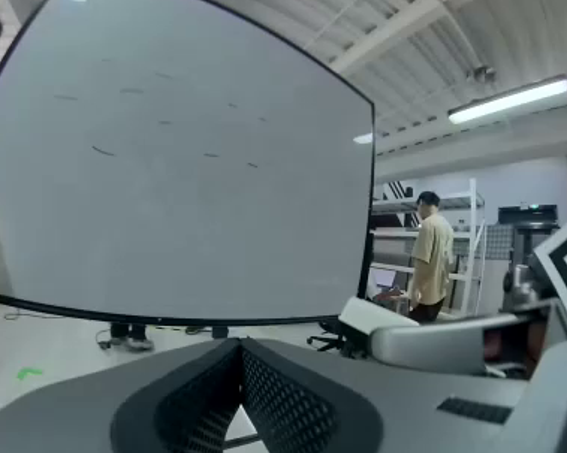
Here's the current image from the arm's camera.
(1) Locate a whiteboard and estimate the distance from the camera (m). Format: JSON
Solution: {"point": [171, 175], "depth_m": 0.4}
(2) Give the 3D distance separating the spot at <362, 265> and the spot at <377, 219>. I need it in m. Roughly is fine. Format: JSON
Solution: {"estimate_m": 5.2}
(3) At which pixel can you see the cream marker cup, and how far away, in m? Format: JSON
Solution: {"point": null, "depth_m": null}
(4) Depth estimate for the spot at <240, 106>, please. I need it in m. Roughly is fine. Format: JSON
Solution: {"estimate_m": 0.5}
